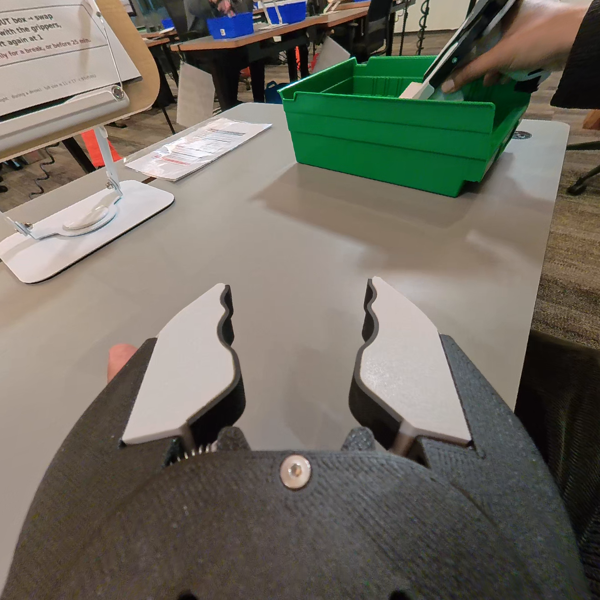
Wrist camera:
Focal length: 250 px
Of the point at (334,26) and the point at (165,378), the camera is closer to the point at (165,378).
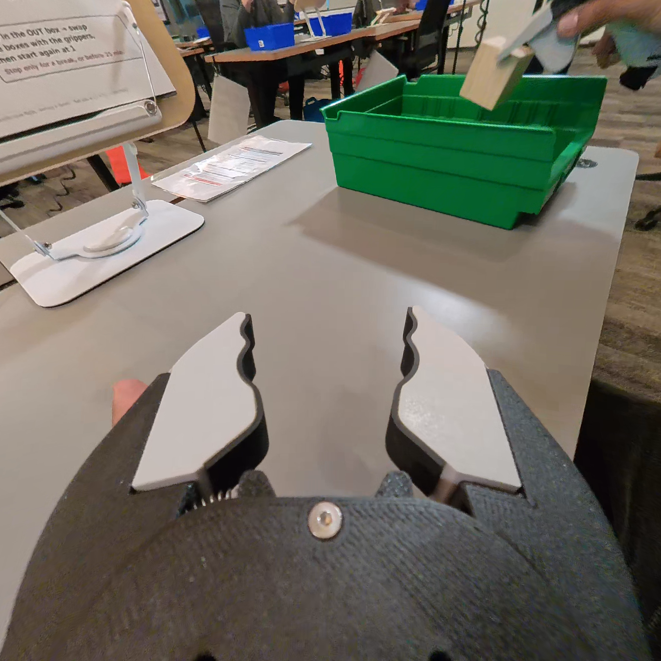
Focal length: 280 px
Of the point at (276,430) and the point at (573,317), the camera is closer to the point at (276,430).
